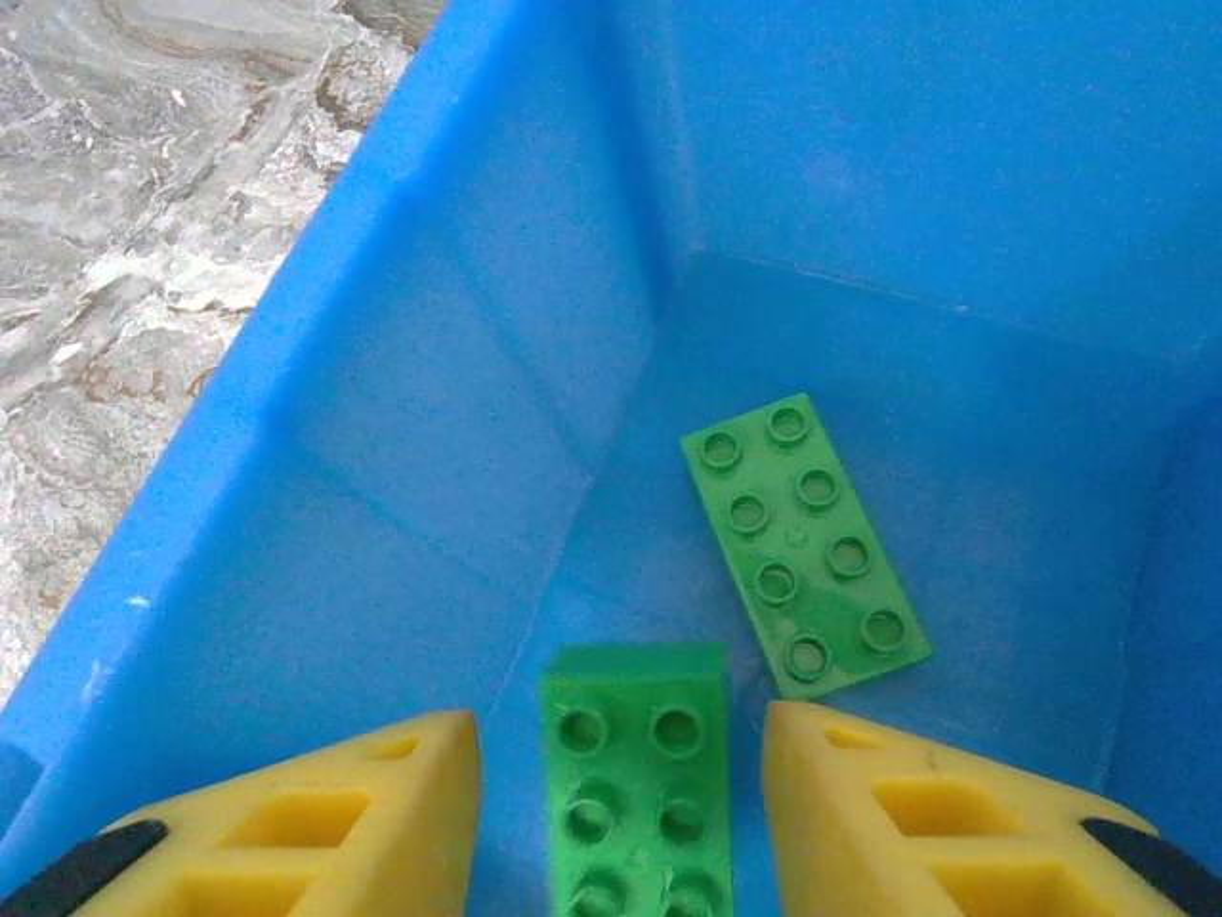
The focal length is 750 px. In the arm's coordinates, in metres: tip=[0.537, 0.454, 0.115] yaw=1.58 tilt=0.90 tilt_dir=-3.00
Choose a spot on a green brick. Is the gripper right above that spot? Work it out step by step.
Green brick: at (636, 786)
Going straight down, the gripper lands at: (634, 748)
Gap right in the image ≈ -0.001 m
Gap up in the image ≈ -0.004 m
Image right, in the arm's axes = (cos(yaw), sin(yaw)) = (cos(1.58), sin(1.58)) = (-0.009, 1.000)
Image up, in the arm's axes = (-sin(yaw), cos(yaw)) = (-1.000, -0.009)
Move = gap right × image right + gap up × image up = -0.001 × (-0.009, 1.000) + (-0.004) × (-1.000, -0.009) = (0.004, -0.001) m
New position = tip + move = (0.537, 0.454) + (0.004, -0.001) = (0.541, 0.453) m
Distance to move = √(0.004² + (-0.001)²) = 0.004 m
Lined up (within 0.02 m)? 0.004 < 0.02, so yes
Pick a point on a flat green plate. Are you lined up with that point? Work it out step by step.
Flat green plate: at (806, 545)
Going straight down, the gripper lands at: (634, 748)
Gap right in the image ≈ 0.030 m
Gap up in the image ≈ 0.044 m
Image right, in the arm's axes = (cos(yaw), sin(yaw)) = (cos(1.58), sin(1.58)) = (-0.009, 1.000)
Image up, in the arm's axes = (-sin(yaw), cos(yaw)) = (-1.000, -0.009)
Move = gap right × image right + gap up × image up = 0.030 × (-0.009, 1.000) + 0.044 × (-1.000, -0.009) = (-0.044, 0.030) m
New position = tip + move = (0.537, 0.454) + (-0.044, 0.030) = (0.493, 0.484) m
Distance to move = √((-0.044)² + 0.030²) = 0.053 m
Lined up (within 0.02 m)? 0.053 ≥ 0.02, so no
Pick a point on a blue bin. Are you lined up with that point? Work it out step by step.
Blue bin: at (480, 381)
Going straight down, the gripper lands at: (634, 748)
Gap right in the image ≈ -0.025 m
Gap up in the image ≈ 0.060 m
Image right, in the arm's axes = (cos(yaw), sin(yaw)) = (cos(1.58), sin(1.58)) = (-0.009, 1.000)
Image up, in the arm's axes = (-sin(yaw), cos(yaw)) = (-1.000, -0.009)
Move = gap right × image right + gap up × image up = -0.025 × (-0.009, 1.000) + 0.060 × (-1.000, -0.009) = (-0.060, -0.026) m
New position = tip + move = (0.537, 0.454) + (-0.060, -0.026) = (0.477, 0.428) m
Distance to move = √((-0.060)² + (-0.026)²) = 0.065 m
Lined up (within 0.02 m)? 0.065 ≥ 0.02, so no
